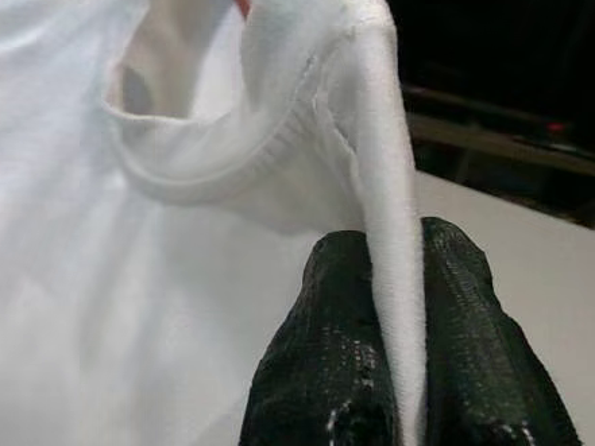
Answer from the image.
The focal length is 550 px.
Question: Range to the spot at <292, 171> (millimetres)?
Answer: 107 millimetres.

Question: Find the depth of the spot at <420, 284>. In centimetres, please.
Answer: 6.7 centimetres.

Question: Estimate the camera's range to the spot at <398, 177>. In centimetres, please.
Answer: Around 7.0 centimetres.

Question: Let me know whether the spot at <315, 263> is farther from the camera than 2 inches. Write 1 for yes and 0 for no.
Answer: 1

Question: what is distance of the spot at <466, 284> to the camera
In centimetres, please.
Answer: Its depth is about 6.7 centimetres.

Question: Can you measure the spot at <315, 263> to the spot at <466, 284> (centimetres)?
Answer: Around 2.0 centimetres.

